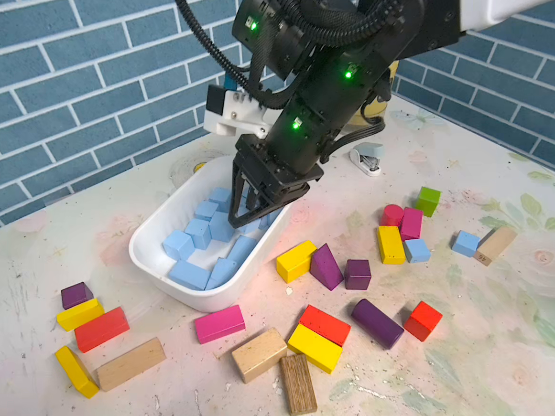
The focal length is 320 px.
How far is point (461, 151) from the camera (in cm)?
62.2
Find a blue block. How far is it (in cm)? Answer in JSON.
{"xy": [178, 243], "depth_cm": 45.7}
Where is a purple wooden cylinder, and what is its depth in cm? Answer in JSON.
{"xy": [385, 330], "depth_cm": 37.6}
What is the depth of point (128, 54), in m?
0.530
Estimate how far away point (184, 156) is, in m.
0.621
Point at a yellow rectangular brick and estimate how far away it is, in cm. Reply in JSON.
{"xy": [321, 352], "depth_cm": 37.5}
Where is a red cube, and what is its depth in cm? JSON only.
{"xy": [423, 321], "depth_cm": 38.4}
